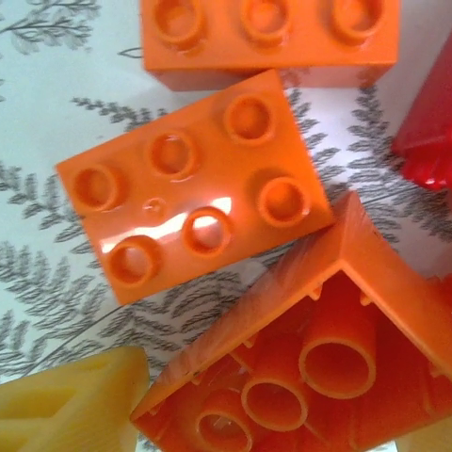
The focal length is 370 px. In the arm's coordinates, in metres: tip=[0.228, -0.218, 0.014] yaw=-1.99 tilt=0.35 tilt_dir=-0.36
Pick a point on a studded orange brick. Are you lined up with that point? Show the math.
Studded orange brick: at (200, 190)
Spot straight below the gripper: (265, 360)
Error right in the image ≈ -0.012 m
Error up in the image ≈ 0.044 m
Image right, in the arm's axes = (cos(yaw), sin(yaw)) = (cos(-1.99), sin(-1.99)) = (-0.407, -0.913)
Image up, in the arm's axes = (-sin(yaw), cos(yaw)) = (0.913, -0.407)
Move = error right × image right + error up × image up = -0.012 × (-0.407, -0.913) + 0.044 × (0.913, -0.407) = (0.045, -0.007) m
New position = tip + move = (0.228, -0.218) + (0.045, -0.007) = (0.273, -0.225) m
Distance to move = √(0.045² + (-0.007)²) = 0.046 m
Lined up (within 0.02 m)? 0.046 ≥ 0.02, so no
